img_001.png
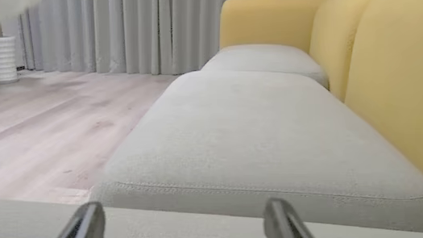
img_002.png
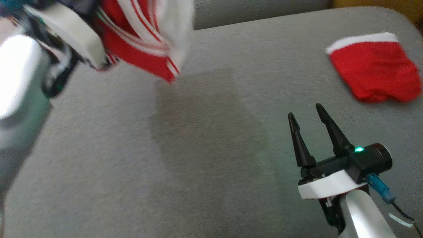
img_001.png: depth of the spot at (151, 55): 3.82 m.
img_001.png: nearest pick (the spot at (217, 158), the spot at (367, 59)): The spot at (217, 158).
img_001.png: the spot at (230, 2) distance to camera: 2.93 m.
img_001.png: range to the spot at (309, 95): 1.14 m.
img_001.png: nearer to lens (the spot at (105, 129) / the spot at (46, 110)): The spot at (105, 129).
